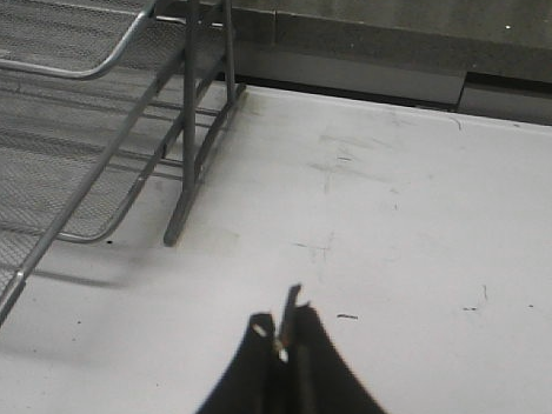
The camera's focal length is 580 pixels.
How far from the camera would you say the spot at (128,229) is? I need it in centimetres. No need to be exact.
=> About 49 centimetres
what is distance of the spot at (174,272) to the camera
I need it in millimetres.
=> About 453 millimetres
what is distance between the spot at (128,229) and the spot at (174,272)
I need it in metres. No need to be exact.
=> About 0.06 metres
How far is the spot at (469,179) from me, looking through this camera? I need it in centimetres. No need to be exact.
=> About 58 centimetres
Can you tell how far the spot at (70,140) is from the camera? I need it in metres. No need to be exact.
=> About 0.56 metres
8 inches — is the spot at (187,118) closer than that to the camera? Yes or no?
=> No
